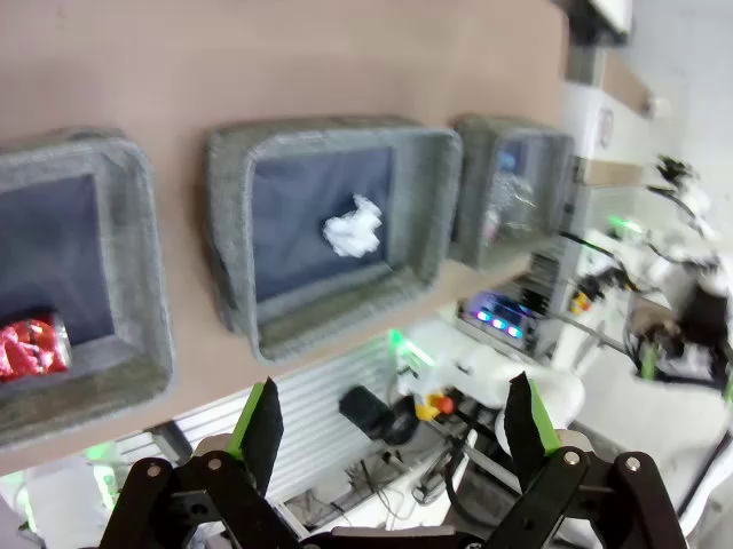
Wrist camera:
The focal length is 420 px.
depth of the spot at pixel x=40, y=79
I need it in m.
0.223 m
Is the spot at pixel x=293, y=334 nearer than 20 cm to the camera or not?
No
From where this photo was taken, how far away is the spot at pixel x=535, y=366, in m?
0.818 m
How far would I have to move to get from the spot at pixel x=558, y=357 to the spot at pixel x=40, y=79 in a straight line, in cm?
219.6 cm
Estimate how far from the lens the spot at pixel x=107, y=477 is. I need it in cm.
51.0 cm
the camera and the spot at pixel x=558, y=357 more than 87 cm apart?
Yes
